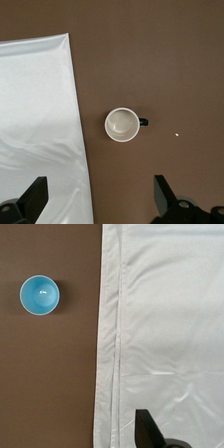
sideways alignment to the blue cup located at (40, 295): 7 centimeters left.
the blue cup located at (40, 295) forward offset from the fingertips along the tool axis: 39 centimeters.
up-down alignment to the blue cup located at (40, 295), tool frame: 10 centimeters up.
